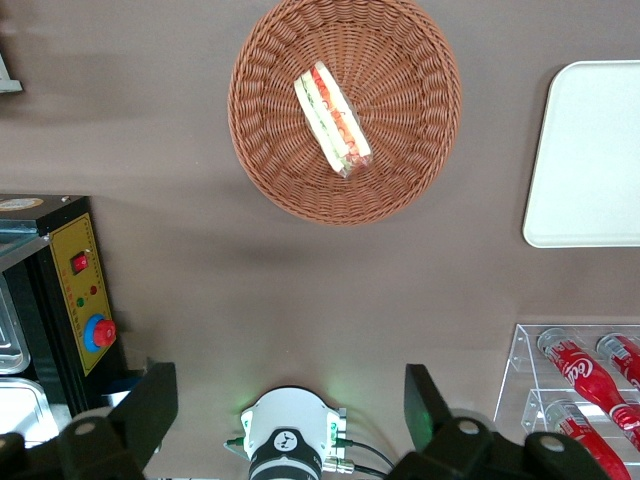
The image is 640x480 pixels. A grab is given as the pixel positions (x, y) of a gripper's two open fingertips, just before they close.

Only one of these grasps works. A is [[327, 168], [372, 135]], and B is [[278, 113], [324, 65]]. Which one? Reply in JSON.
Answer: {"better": "A", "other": "off_balance"}

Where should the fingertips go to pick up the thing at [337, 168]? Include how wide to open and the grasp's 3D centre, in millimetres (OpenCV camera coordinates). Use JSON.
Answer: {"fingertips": [[315, 156], [372, 128]], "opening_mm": 74, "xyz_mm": [24, -120, 456]}

